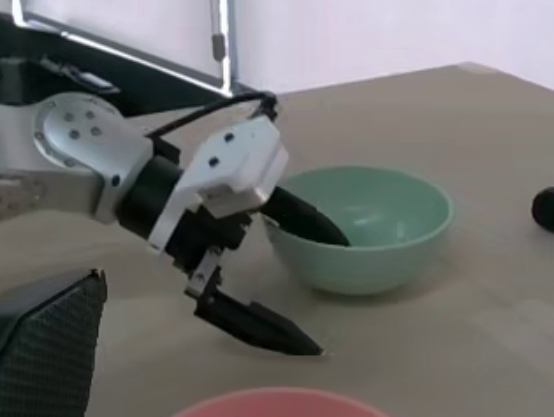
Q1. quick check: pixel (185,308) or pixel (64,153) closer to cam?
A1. It looks like pixel (64,153) is nearer.

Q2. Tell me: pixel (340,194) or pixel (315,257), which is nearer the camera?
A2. That's pixel (315,257).

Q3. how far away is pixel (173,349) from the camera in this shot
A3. It's about 15.7 inches away.

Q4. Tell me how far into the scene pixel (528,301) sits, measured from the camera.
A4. I'd say 17.8 inches.

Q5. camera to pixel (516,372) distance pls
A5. Around 15.3 inches.

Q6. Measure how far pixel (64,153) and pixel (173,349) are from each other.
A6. Roughly 5.0 inches in a straight line.

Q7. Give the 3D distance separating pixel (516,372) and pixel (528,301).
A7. Around 2.9 inches, point to point.

